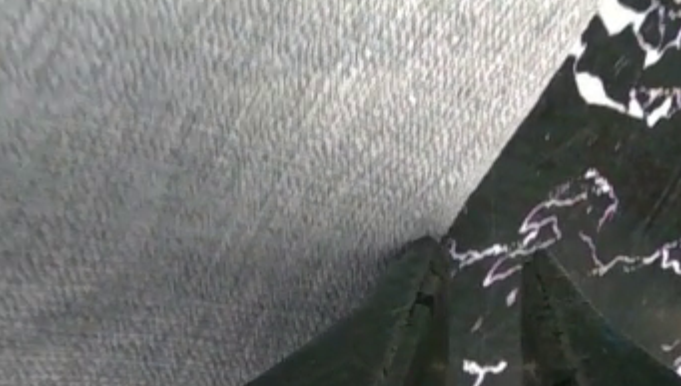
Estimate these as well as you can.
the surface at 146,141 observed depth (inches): 4
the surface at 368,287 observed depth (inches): 6
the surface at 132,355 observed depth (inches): 5
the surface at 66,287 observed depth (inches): 5
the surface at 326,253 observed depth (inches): 5
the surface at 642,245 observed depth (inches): 8
